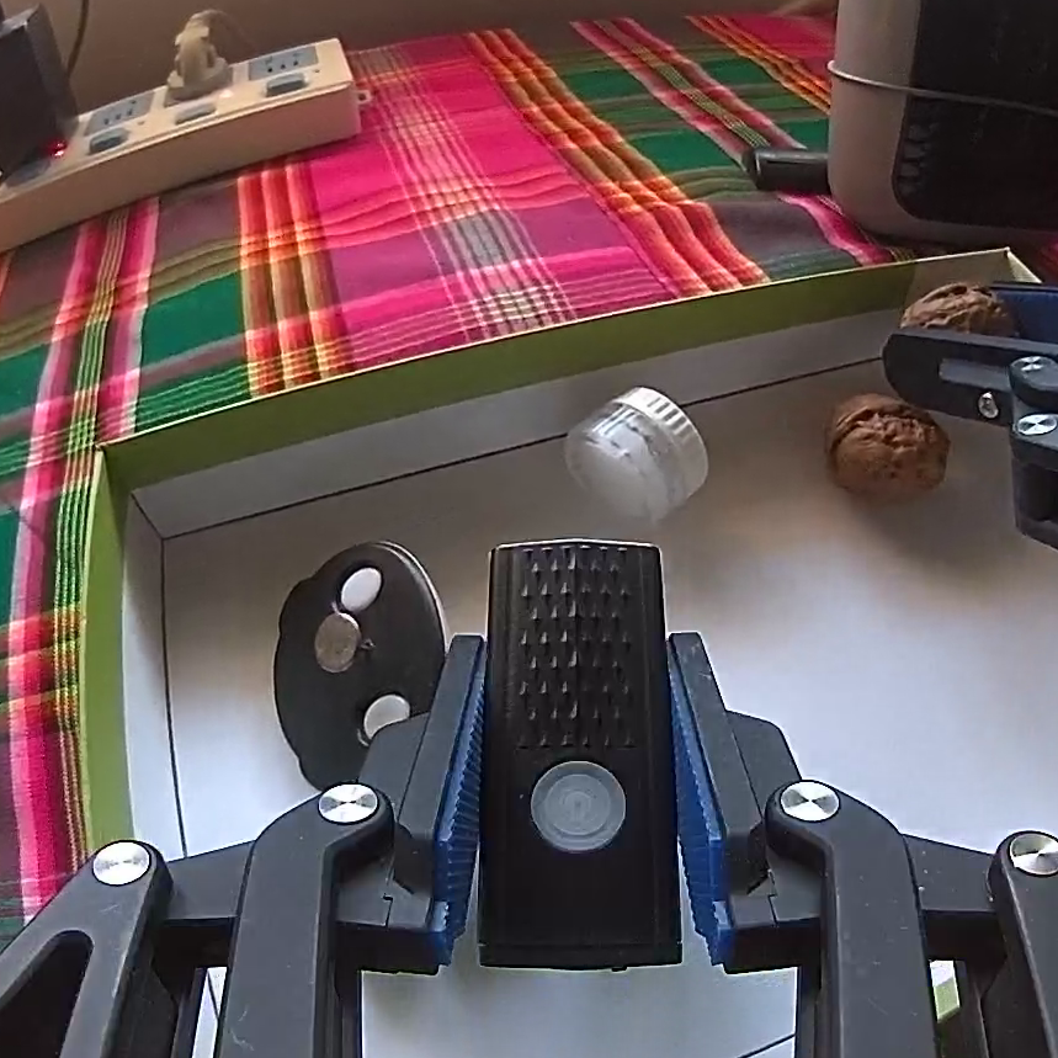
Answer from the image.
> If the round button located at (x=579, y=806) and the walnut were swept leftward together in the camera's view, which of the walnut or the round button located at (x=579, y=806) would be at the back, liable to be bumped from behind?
the walnut
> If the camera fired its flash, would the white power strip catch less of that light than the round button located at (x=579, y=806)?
yes
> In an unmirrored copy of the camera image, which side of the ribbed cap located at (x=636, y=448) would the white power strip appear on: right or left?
left
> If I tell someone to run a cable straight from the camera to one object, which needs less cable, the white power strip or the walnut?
the walnut
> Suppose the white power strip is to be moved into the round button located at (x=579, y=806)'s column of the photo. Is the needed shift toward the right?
yes
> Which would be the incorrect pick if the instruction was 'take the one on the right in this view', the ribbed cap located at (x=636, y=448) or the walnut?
the ribbed cap
